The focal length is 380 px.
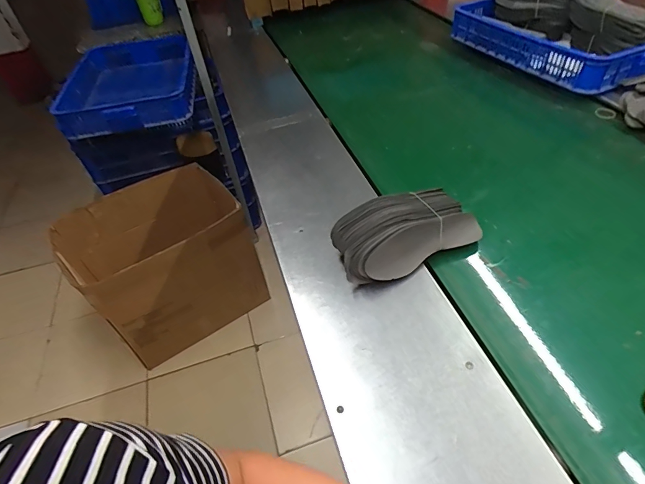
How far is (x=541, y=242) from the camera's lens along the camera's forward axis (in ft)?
2.404

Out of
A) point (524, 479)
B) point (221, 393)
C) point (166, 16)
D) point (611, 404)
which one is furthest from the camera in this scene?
point (166, 16)

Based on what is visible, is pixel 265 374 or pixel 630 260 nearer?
pixel 630 260

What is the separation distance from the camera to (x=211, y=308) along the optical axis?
4.588 ft

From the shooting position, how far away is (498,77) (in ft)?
4.007

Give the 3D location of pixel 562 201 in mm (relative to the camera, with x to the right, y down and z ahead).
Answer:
(502, -85, 803)

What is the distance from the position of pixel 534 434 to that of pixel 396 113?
90.1 centimetres

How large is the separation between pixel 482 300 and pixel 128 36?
2090 mm

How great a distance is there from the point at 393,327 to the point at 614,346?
326 millimetres

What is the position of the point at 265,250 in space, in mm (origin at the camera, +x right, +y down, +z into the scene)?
(-281, 44, 1880)

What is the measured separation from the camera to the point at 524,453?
0.466 metres

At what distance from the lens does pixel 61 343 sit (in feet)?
5.141

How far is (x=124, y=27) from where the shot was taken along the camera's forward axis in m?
1.855

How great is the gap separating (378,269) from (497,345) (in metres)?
0.213

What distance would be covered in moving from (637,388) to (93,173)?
5.493 feet

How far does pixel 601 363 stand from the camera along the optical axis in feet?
1.829

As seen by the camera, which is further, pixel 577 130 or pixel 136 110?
pixel 136 110

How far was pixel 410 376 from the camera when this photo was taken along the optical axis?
552mm

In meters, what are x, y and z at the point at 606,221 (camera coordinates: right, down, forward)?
(0.567, -0.040, 0.766)

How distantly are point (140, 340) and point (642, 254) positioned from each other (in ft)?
4.628

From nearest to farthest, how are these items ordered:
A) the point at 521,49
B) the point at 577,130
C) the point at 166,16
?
1. the point at 577,130
2. the point at 521,49
3. the point at 166,16

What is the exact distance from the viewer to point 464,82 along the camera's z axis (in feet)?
4.007

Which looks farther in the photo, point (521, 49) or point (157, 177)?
point (157, 177)
